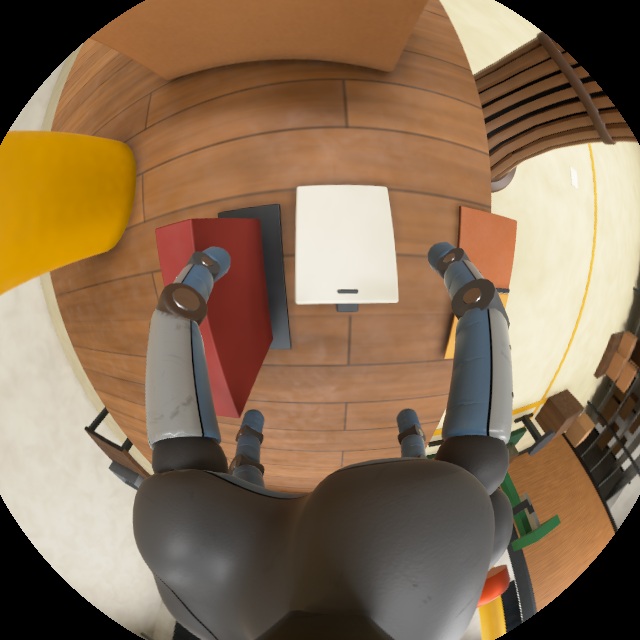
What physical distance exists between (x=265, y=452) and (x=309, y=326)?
1.432ft

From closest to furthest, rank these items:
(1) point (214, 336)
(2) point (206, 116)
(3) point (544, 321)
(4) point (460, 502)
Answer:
(4) point (460, 502), (1) point (214, 336), (2) point (206, 116), (3) point (544, 321)

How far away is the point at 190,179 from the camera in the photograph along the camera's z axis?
26.5cm

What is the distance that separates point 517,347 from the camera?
128.4cm

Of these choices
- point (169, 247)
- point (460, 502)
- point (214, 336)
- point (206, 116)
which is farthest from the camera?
point (206, 116)

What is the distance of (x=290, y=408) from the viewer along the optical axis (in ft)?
1.49

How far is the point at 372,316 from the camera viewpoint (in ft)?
1.17

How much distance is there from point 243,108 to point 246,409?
59.8cm

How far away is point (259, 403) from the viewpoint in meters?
0.45

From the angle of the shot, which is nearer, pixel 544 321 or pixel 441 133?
pixel 441 133

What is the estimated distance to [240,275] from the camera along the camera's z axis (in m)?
0.23

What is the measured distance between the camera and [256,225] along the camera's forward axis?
10.83 inches

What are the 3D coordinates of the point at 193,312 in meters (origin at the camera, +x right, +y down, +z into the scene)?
(-0.050, -0.003, 0.077)

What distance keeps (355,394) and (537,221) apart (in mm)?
1719

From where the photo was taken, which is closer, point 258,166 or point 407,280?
point 258,166

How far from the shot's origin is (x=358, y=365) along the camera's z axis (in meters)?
0.40

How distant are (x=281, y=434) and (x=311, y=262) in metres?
0.44

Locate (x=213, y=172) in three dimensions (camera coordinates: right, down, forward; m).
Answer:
(-0.167, -0.232, 0.263)

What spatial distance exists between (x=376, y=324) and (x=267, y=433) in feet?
1.28

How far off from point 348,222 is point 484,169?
0.28 m

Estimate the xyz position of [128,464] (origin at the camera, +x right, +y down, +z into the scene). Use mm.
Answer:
(-1894, 1429, 1234)

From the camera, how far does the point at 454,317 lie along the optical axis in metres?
0.33

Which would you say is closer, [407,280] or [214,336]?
[214,336]
